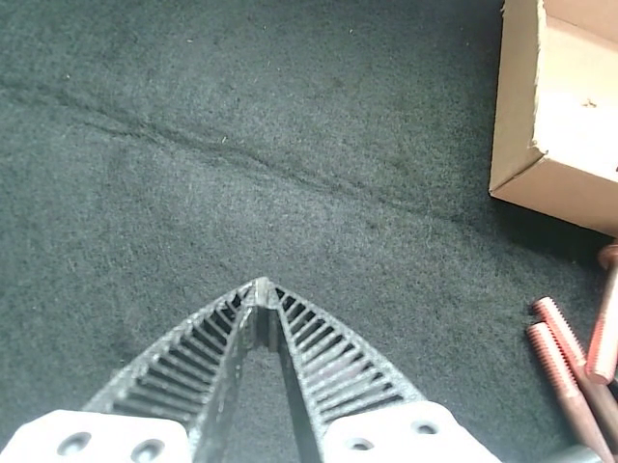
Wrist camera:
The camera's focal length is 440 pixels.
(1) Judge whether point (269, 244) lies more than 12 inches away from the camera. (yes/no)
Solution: no
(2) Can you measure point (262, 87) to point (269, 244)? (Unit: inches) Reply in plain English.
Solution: roughly 2.8 inches
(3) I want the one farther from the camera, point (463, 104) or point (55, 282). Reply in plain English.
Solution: Point (463, 104) is deeper.
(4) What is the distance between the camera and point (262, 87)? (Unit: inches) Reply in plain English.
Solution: Roughly 7.4 inches from the viewpoint.
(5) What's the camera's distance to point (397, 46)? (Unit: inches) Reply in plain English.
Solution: Estimated at 8.5 inches.
